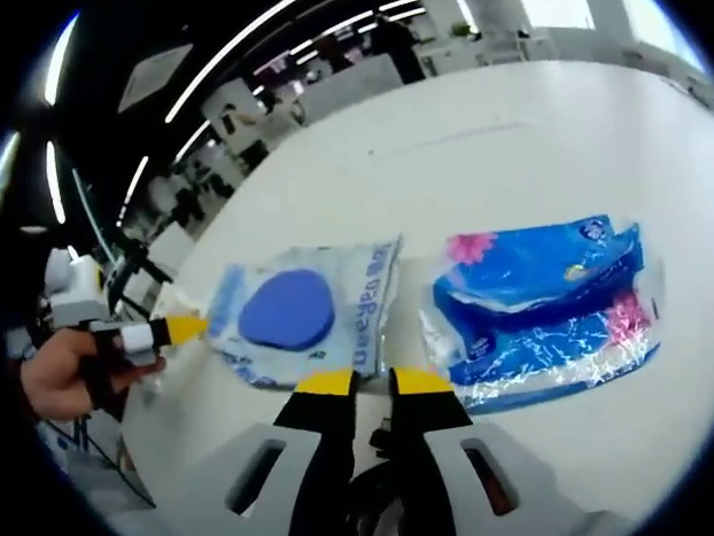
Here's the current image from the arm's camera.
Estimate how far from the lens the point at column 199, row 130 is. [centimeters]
About 327.1 cm
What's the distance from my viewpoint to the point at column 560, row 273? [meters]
About 0.104 m
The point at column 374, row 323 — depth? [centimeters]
About 13.4 cm
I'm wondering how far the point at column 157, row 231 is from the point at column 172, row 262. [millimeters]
About 3126 mm
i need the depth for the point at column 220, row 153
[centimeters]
About 354.9 cm
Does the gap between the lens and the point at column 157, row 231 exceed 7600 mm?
Nope
